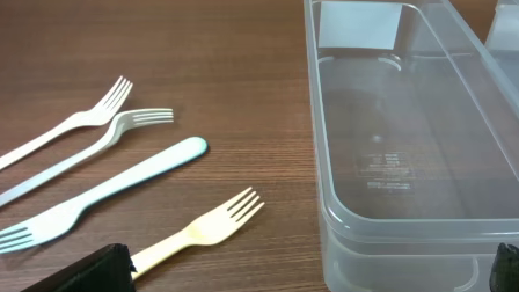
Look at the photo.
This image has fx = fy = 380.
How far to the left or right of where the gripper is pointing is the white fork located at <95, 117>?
Maybe 198 millimetres to the left.
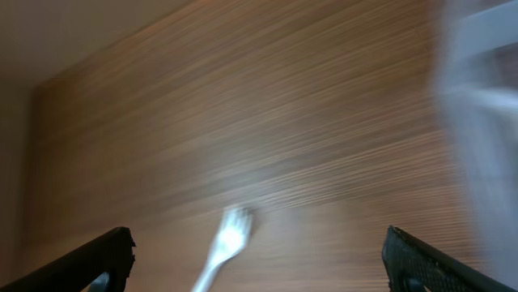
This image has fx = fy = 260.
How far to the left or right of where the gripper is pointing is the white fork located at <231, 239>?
Maybe 29 millimetres to the left.
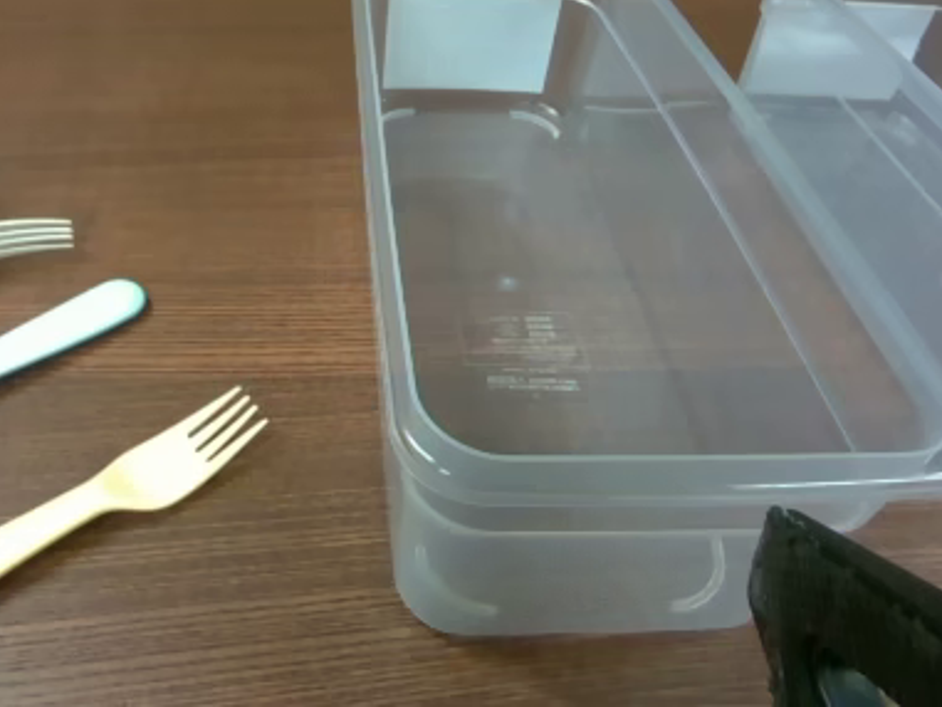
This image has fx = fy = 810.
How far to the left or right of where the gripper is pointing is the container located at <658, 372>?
Maybe 111 millimetres to the right.
